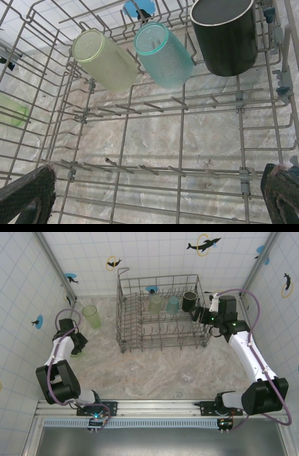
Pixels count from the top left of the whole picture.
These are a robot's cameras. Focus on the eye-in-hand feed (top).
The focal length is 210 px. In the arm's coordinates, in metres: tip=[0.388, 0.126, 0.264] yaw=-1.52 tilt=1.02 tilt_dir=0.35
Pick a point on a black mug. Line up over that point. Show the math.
Black mug: pixel (228, 30)
Going straight down, the gripper lands at: (236, 202)
Offset right in the picture ≈ 0.040 m, ignoring height (the point only appears left of the landing spot because of the viewpoint)
Offset up in the picture ≈ 0.181 m
Picture right, in the arm's axes = (cos(yaw), sin(yaw)) = (cos(-1.52), sin(-1.52)) = (0.051, -0.999)
Picture up, in the arm's axes = (-sin(yaw), cos(yaw)) = (0.999, 0.051)
Move = offset right × picture right + offset up × picture up = 0.040 × (0.051, -0.999) + 0.181 × (0.999, 0.051) = (0.183, -0.031) m
Target = tip + move = (0.388, 0.126) + (0.183, -0.031) = (0.571, 0.095) m
Distance to move = √(0.183² + (-0.031)²) = 0.186 m
Lined up before moving (within 0.02 m)? 0.186 ≥ 0.02, so no
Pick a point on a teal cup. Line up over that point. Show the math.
Teal cup: pixel (164, 63)
Going straight down, the gripper lands at: (236, 202)
Offset right in the picture ≈ -0.055 m
Offset up in the picture ≈ 0.181 m
Picture right, in the arm's axes = (cos(yaw), sin(yaw)) = (cos(-1.52), sin(-1.52)) = (0.051, -0.999)
Picture up, in the arm's axes = (-sin(yaw), cos(yaw)) = (0.999, 0.051)
Move = offset right × picture right + offset up × picture up = -0.055 × (0.051, -0.999) + 0.181 × (0.999, 0.051) = (0.178, 0.064) m
Target = tip + move = (0.388, 0.126) + (0.178, 0.064) = (0.566, 0.190) m
Distance to move = √(0.178² + 0.064²) = 0.189 m
Lined up before moving (within 0.02 m)? 0.189 ≥ 0.02, so no
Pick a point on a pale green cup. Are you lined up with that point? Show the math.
Pale green cup: pixel (107, 59)
Going straight down, the gripper lands at: (236, 202)
Offset right in the picture ≈ -0.143 m
Offset up in the picture ≈ 0.202 m
Picture right, in the arm's axes = (cos(yaw), sin(yaw)) = (cos(-1.52), sin(-1.52)) = (0.051, -0.999)
Picture up, in the arm's axes = (-sin(yaw), cos(yaw)) = (0.999, 0.051)
Move = offset right × picture right + offset up × picture up = -0.143 × (0.051, -0.999) + 0.202 × (0.999, 0.051) = (0.195, 0.153) m
Target = tip + move = (0.388, 0.126) + (0.195, 0.153) = (0.583, 0.279) m
Distance to move = √(0.195² + 0.153²) = 0.248 m
Lined up (within 0.02 m)? 0.248 ≥ 0.02, so no
